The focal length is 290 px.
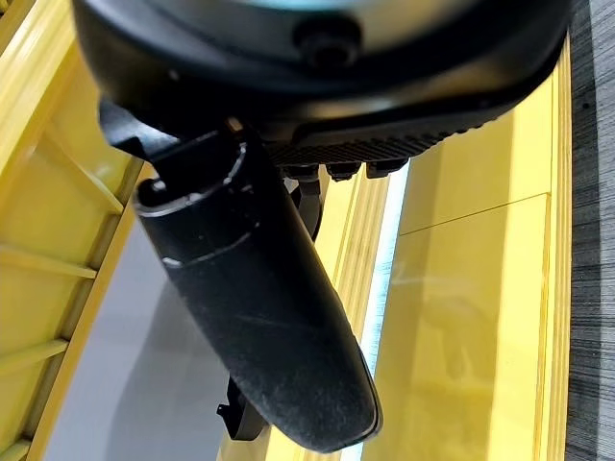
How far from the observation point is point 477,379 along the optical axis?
533 millimetres

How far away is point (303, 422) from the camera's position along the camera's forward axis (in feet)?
0.26

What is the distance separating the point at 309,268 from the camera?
0.07m

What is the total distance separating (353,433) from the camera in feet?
0.28

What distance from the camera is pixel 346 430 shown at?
8.4cm

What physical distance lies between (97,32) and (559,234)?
0.64 m

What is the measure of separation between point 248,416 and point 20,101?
449mm

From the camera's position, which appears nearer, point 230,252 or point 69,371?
point 230,252

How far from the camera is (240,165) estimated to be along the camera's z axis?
5.7cm

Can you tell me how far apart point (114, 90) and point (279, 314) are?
2.16 inches

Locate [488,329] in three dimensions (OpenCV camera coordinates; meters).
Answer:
(0.339, 0.173, 0.545)

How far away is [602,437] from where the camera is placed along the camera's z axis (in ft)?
1.61

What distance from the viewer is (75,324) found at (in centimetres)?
47.9

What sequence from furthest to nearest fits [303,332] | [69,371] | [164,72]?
[69,371] → [303,332] → [164,72]

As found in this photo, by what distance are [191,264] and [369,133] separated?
0.157 ft

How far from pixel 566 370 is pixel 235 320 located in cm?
59.1

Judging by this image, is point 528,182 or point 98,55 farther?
point 528,182

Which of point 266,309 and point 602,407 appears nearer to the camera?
point 266,309

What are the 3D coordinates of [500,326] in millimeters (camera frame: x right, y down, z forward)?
(349, 160, 527)

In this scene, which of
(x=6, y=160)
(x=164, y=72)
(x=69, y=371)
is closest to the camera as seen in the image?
(x=164, y=72)

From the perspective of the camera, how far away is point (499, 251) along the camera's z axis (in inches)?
22.92

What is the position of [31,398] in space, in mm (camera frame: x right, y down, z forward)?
(-438, 254, 448)

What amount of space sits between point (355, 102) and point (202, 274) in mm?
46
